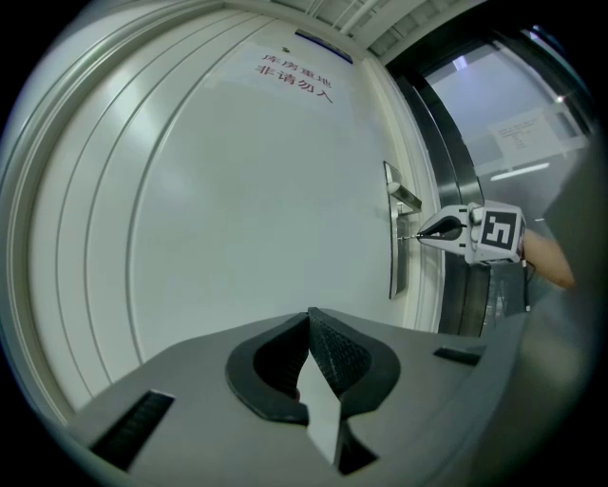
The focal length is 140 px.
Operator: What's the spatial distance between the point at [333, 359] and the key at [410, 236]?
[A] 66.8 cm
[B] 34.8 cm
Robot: [B] 34.8 cm
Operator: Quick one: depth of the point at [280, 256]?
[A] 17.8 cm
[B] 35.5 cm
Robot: [A] 17.8 cm
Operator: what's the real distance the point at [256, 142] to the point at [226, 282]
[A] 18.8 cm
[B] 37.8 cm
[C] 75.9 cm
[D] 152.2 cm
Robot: [A] 18.8 cm
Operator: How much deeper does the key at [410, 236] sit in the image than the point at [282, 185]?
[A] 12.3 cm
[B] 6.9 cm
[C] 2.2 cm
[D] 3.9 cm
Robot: [A] 12.3 cm
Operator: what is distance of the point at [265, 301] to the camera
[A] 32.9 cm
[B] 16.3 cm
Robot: [B] 16.3 cm
